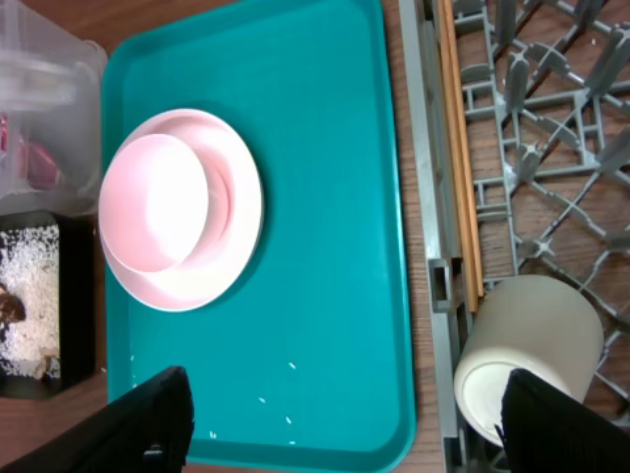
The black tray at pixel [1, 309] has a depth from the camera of 48 cm.
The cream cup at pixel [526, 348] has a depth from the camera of 19 cm.
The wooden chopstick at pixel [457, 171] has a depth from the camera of 29 cm.
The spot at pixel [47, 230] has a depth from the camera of 49 cm.
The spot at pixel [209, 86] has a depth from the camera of 42 cm.
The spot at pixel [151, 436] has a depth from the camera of 8 cm.
